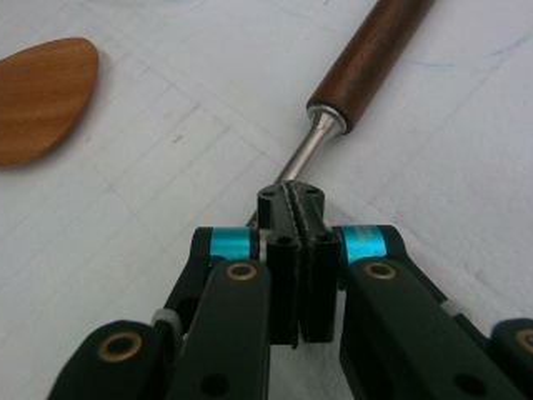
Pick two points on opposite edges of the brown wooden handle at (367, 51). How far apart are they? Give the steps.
Actual size ≈ 1.6 cm
Endpoints: (350, 40), (391, 67)
Size in the image = sqrt((391 - 350)^2 + (67 - 40)^2) = 49 px
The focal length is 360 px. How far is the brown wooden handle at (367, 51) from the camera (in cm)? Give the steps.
Distance = focal length * actual size / size in the image = 360 * 1.6 / 49 = 11.8 cm
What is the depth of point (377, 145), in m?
0.116
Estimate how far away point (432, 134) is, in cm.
11.3
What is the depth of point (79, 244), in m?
0.131
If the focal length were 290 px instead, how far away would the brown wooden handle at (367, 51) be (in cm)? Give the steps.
Distance = focal length * actual size / size in the image = 290 * 1.6 / 49 = 9.5 cm
